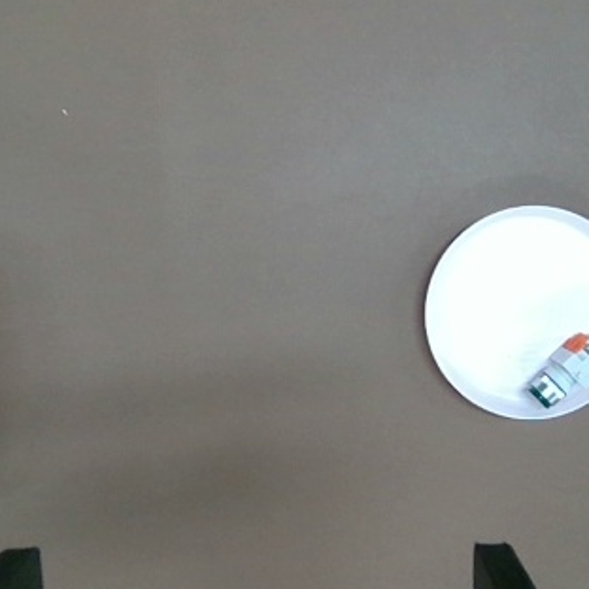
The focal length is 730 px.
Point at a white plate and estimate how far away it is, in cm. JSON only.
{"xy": [512, 280], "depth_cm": 63.9}
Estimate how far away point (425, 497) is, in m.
0.656
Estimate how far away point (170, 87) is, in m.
0.639
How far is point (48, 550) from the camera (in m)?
0.668
